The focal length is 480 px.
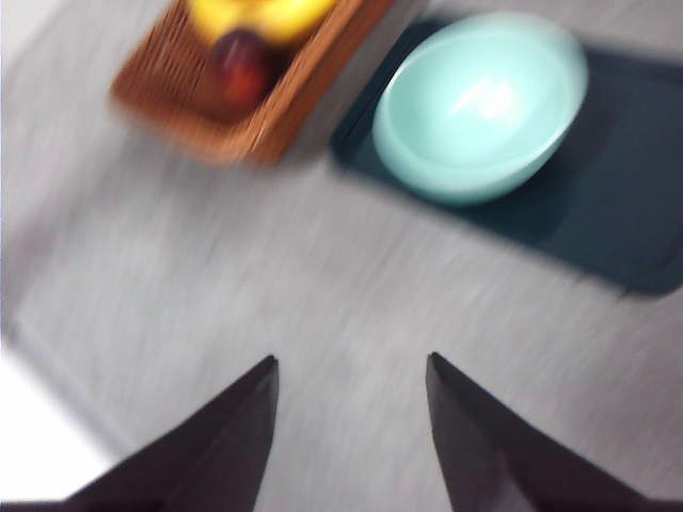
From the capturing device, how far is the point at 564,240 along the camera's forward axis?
0.993 feet

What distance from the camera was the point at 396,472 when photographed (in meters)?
0.283

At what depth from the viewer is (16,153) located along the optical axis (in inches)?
21.82

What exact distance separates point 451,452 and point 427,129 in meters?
0.288

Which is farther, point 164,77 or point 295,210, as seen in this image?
point 164,77

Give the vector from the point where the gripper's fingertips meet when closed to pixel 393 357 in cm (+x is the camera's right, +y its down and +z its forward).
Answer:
(2.7, 3.7, 18.7)

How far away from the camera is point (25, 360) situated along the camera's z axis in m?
0.421

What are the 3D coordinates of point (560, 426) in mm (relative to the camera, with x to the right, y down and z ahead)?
(116, 94, 265)

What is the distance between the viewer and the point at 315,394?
0.317 m

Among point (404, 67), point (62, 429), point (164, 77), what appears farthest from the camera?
point (164, 77)

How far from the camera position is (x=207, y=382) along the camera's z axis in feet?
1.146

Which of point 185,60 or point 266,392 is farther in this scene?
point 185,60

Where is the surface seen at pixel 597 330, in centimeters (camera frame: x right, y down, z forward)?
(14.2, 4.4, 27.9)

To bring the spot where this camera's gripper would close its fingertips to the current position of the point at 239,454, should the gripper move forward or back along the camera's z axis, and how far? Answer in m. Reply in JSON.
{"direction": "back", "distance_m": 0.031}

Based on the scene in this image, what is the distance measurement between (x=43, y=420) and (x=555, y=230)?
41.2 centimetres

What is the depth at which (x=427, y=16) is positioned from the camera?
42.4 centimetres

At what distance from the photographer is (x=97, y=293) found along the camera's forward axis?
422 mm

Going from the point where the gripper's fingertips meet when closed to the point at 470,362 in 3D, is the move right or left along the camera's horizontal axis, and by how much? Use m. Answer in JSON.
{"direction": "right", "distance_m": 0.072}

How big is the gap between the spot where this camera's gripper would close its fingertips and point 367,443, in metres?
0.192

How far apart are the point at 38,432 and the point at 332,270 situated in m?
0.270

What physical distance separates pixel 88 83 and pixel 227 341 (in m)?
0.396

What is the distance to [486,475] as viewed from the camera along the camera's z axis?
8.2 cm

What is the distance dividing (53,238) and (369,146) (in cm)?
32.4

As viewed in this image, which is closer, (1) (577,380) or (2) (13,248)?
(1) (577,380)

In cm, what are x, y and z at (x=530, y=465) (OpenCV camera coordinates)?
(2.7, 3.2, 7.3)

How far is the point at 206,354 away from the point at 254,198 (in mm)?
133

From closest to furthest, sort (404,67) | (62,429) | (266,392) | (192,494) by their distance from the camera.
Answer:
(192,494), (266,392), (404,67), (62,429)
